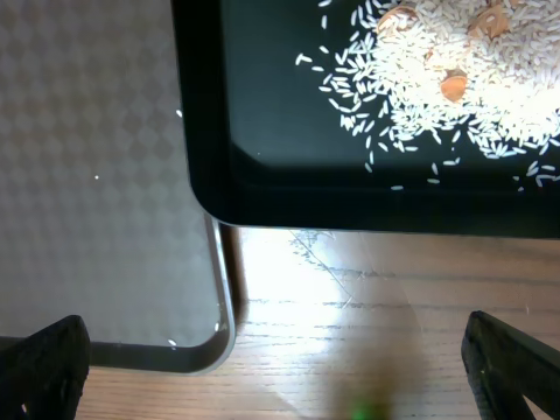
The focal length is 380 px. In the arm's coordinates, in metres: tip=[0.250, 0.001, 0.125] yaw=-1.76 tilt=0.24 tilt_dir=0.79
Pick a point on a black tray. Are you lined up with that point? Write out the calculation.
Black tray: pixel (278, 174)
Where the gripper would land: (313, 209)
Offset right in the picture ≈ -0.023 m
Offset up in the picture ≈ 0.015 m
Picture right, in the arm's axes = (cos(yaw), sin(yaw)) = (cos(-1.76), sin(-1.76)) = (-0.188, -0.982)
Picture up, in the arm's axes = (-sin(yaw), cos(yaw)) = (0.982, -0.188)
Move = offset right × picture right + offset up × picture up = -0.023 × (-0.188, -0.982) + 0.015 × (0.982, -0.188) = (0.019, 0.020) m
Goal = tip + move = (0.250, 0.001) + (0.019, 0.020) = (0.269, 0.021) m
Distance to move = √(0.019² + 0.020²) = 0.028 m
Lined up (within 0.02 m)? 0.028 ≥ 0.02, so no
